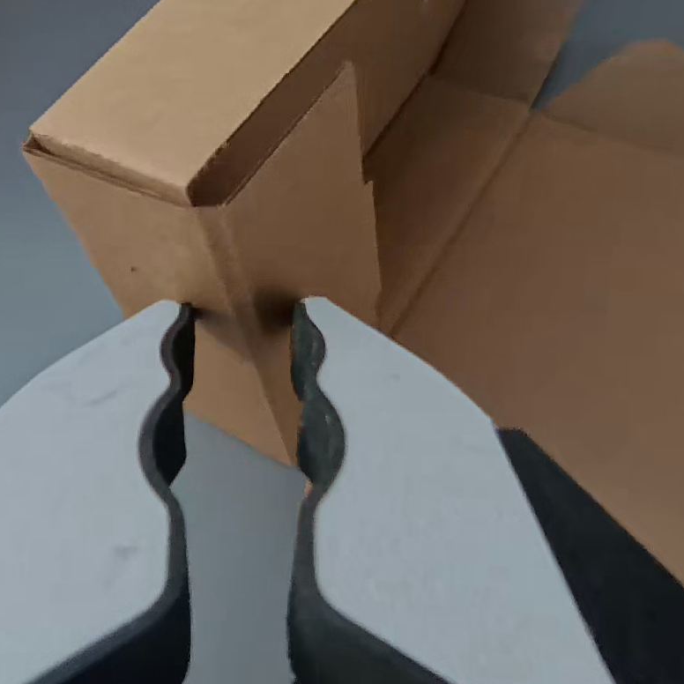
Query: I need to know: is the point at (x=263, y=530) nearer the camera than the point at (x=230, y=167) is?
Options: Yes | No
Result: No
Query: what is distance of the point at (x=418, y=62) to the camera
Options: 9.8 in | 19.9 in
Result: 9.8 in
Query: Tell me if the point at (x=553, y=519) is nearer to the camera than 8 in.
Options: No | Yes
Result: Yes
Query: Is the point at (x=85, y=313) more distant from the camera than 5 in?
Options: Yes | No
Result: Yes
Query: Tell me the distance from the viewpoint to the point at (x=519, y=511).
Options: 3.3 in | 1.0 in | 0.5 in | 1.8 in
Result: 3.3 in
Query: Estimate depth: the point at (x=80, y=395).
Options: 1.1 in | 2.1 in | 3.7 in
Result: 3.7 in
